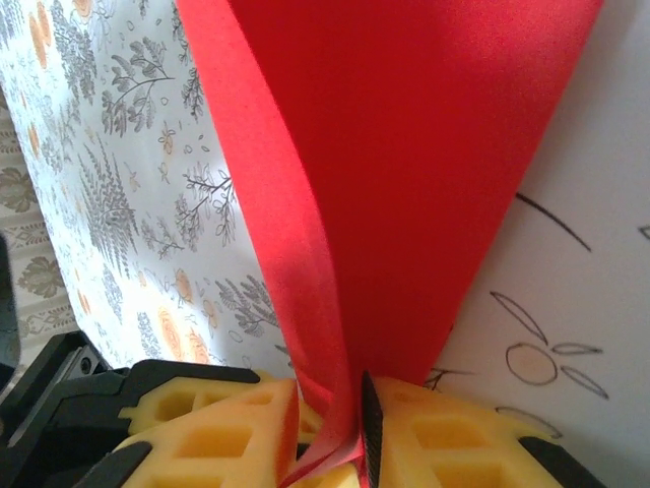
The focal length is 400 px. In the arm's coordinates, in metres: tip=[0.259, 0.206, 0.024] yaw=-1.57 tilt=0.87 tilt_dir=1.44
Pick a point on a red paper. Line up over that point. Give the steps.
Red paper: at (380, 124)
Where the gripper would land: (340, 390)
Offset right in the image ~ 0.007 m
Offset up in the image ~ 0.061 m
Image right, in the arm's axes = (cos(yaw), sin(yaw)) = (cos(-1.57), sin(-1.57)) = (0.001, -1.000)
Image up, in the arm's axes = (-sin(yaw), cos(yaw)) = (1.000, 0.001)
Move = offset right * image right + offset up * image up = 0.007 * (0.001, -1.000) + 0.061 * (1.000, 0.001) = (0.061, -0.007) m
New position = tip + move = (0.259, 0.206) + (0.061, -0.007) = (0.320, 0.199) m
Distance to move = sqrt(0.061**2 + (-0.007)**2) = 0.061 m
Lined up before moving (within 0.02 m)? 0.061 >= 0.02, so no
